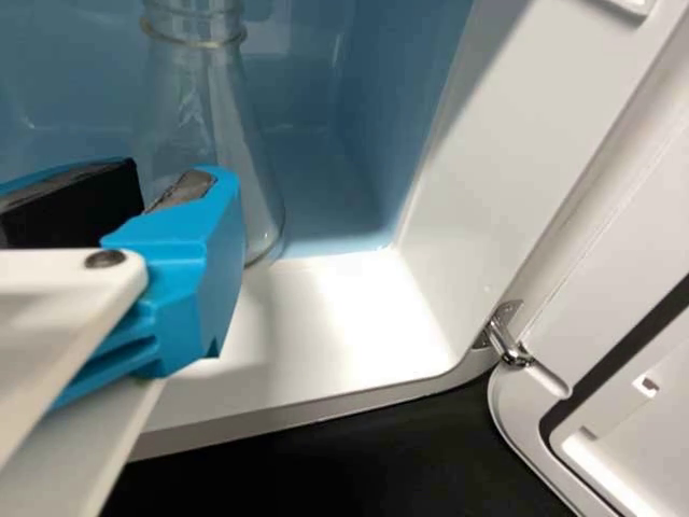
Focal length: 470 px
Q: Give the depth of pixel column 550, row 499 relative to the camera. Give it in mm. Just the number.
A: 210
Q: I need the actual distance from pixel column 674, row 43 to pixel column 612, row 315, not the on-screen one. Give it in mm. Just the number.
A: 84
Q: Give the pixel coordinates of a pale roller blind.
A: Not in this picture
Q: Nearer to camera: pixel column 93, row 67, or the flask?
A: flask
